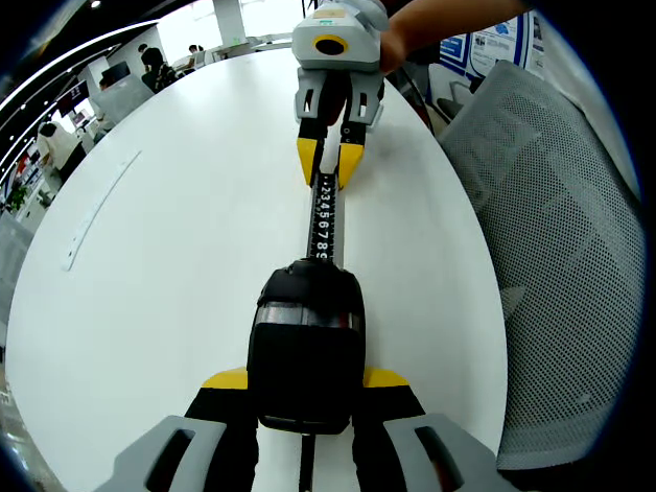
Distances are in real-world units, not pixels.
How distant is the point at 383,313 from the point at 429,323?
3.8 cm

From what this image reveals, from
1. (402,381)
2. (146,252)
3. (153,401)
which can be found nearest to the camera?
(402,381)

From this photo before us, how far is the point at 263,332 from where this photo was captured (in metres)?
0.08

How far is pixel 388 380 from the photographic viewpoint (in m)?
0.08

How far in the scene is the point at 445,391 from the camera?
121 mm

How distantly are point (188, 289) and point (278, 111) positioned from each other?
32.9 centimetres

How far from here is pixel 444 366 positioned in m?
0.13

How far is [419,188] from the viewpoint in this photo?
222 mm

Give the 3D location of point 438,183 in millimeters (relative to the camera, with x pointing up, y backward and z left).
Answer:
(74, -228, -128)

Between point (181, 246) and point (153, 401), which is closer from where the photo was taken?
point (153, 401)

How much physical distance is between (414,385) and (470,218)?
175 millimetres

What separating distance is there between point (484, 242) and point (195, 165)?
1.219ft

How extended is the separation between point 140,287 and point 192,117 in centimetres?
42.4

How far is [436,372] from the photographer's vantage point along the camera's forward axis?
0.13 m

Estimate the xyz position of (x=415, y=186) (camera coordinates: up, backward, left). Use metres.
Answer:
(0.066, -0.224, -0.096)

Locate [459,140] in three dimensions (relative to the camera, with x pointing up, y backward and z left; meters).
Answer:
(0.160, -0.263, -0.198)

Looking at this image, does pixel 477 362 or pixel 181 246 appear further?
pixel 181 246

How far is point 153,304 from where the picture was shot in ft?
0.51

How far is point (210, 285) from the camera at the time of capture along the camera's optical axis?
0.17 meters

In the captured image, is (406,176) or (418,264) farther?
(406,176)

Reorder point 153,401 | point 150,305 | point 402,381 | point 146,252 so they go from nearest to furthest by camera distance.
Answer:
point 402,381
point 153,401
point 150,305
point 146,252

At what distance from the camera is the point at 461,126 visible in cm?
25.6

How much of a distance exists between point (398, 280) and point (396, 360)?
0.205 ft
